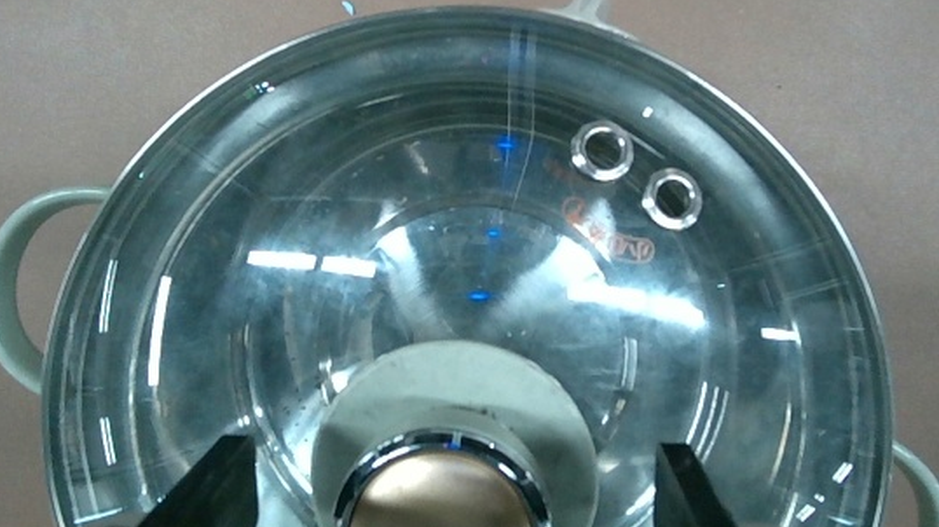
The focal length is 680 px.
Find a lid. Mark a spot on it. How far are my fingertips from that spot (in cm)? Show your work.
Where the fingertips would meet: at (456, 477), depth: about 16.4 cm
Lid: at (500, 178), depth: about 20.4 cm
Forward = object depth - fingertip depth = 20.4 - 16.4 = 4.0 cm
Right of the fingertips: about 1.1 cm
Down from the fingertips: about -7.5 cm
Total distance = sqrt(forward^2 + right^2 + down^2) = sqrt(4.0^2 + 1.1^2 + (-7.5)^2) = 8.6 cm
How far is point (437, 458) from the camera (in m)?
0.13
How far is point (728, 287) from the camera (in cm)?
19.6
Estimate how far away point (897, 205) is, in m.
0.31
